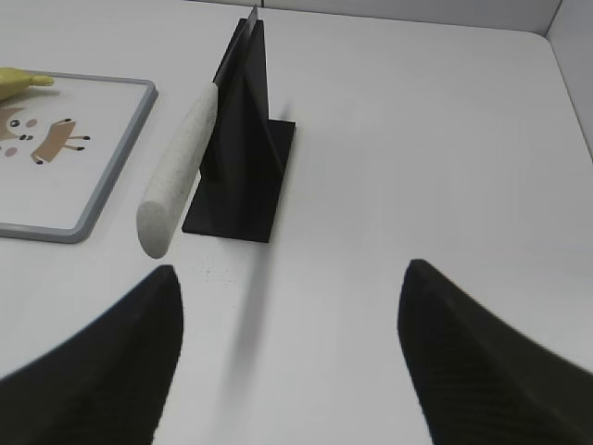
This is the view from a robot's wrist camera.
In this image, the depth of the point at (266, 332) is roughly 13.4in.
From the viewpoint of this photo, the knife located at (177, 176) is 9.7in away.
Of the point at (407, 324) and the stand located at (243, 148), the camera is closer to the point at (407, 324).
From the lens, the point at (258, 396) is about 12.3in away.
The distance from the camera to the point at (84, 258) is 15.0in.
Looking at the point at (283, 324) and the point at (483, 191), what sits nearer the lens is the point at (283, 324).
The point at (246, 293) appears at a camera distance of 14.2in.
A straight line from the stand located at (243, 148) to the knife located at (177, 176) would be 5.4in long.
